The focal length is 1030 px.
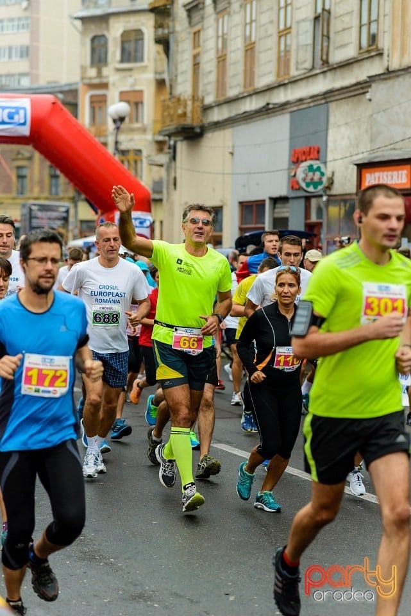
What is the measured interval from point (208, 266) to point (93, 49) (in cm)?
5753

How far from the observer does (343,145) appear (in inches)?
910

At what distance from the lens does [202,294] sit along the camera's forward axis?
732cm

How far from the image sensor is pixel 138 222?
65.7 ft

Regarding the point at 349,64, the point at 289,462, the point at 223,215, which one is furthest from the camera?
the point at 223,215

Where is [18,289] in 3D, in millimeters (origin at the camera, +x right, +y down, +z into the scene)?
(-1524, -155, 8375)

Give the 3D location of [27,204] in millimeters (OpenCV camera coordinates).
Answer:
(-9360, -5457, 54031)

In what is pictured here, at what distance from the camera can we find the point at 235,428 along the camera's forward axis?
1095 centimetres

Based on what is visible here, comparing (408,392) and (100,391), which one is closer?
(100,391)

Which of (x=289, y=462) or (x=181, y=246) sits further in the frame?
(x=289, y=462)

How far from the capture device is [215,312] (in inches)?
299

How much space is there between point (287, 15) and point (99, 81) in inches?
1492

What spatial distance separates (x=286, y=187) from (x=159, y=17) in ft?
40.9

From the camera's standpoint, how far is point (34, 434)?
4633mm

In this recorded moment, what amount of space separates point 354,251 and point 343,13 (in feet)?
64.3

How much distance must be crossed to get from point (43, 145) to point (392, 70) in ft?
23.9

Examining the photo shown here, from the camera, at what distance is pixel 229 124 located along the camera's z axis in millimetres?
30141

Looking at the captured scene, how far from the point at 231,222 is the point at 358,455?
23.2 meters

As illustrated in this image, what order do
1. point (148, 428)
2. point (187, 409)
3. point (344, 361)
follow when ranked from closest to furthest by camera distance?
1. point (344, 361)
2. point (187, 409)
3. point (148, 428)

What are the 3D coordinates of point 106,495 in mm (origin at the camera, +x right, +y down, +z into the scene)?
(-722, 1371, 7496)

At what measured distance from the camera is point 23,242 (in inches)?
187

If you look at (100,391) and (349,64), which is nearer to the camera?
(100,391)

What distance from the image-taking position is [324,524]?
4.68 meters
